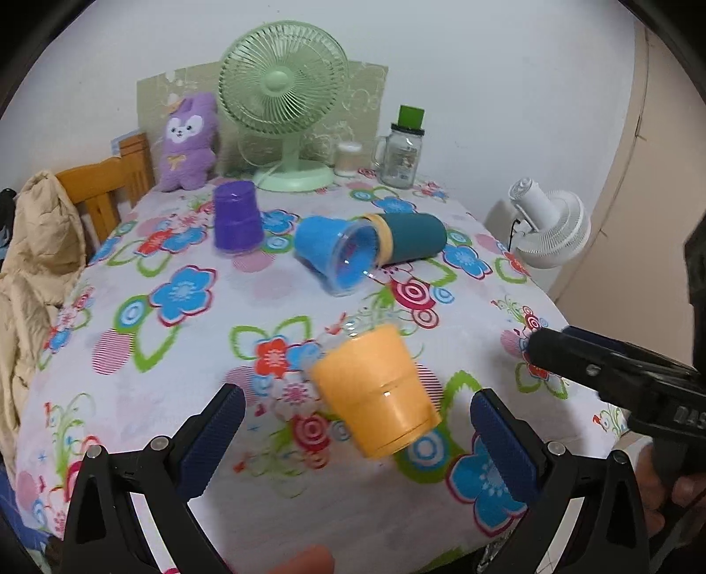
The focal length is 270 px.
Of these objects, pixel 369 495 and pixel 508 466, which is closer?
pixel 508 466

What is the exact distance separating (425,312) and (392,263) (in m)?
0.079

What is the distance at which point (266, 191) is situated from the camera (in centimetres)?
46.0

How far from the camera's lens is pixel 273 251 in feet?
1.064

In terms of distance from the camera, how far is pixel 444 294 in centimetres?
30.6

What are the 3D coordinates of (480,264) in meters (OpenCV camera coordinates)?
(0.186, -0.065, 0.370)

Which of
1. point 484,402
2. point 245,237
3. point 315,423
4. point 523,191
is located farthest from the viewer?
point 523,191

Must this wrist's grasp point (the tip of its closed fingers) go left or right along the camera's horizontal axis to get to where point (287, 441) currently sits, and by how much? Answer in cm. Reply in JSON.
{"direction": "left", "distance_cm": 4.8}

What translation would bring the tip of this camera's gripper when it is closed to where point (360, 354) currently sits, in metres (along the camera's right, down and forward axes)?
(0.003, -0.008, 0.023)

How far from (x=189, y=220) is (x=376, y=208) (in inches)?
12.66

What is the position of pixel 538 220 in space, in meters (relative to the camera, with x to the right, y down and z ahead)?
(0.532, -0.254, 0.626)

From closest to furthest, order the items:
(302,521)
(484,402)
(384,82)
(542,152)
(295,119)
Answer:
1. (484,402)
2. (302,521)
3. (295,119)
4. (384,82)
5. (542,152)

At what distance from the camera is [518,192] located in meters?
0.619

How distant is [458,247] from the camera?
0.394 m

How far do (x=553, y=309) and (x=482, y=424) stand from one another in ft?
1.094

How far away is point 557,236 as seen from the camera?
1.943 ft

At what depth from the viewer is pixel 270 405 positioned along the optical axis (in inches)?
7.43

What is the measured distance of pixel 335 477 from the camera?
0.158 metres

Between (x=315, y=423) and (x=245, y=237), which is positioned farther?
(x=245, y=237)

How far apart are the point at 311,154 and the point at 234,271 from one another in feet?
1.432

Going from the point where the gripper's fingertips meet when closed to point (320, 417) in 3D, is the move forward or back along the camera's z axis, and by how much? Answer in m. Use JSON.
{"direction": "forward", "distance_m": 0.058}

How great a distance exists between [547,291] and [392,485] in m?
1.398

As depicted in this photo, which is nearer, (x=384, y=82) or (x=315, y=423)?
(x=315, y=423)

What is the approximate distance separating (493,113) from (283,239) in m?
0.710

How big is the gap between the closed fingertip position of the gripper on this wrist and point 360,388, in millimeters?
23

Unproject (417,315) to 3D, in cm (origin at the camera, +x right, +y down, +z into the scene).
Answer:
(6.4, 0.8, 27.6)

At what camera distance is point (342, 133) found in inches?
21.77
